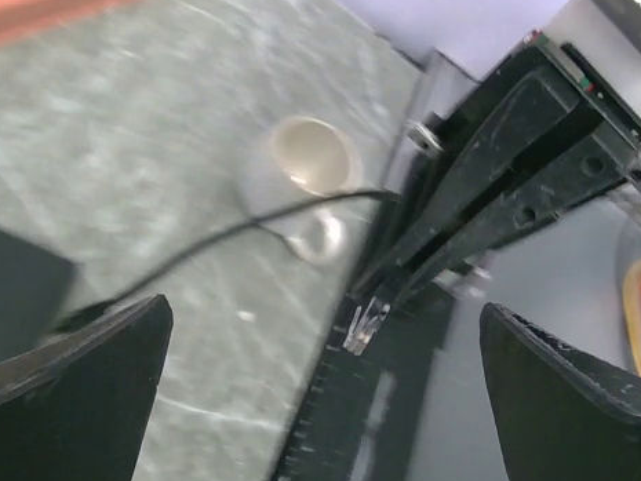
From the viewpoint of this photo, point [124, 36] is 51.2 centimeters away.
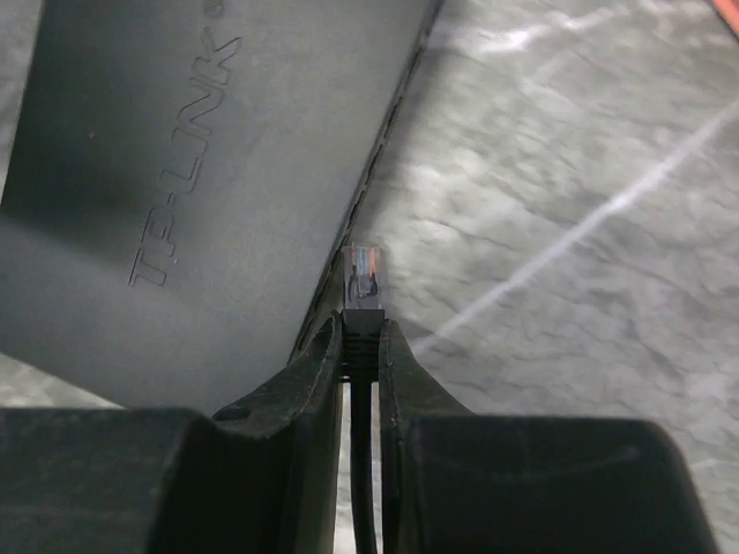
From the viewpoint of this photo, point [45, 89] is 12.8 centimeters away.
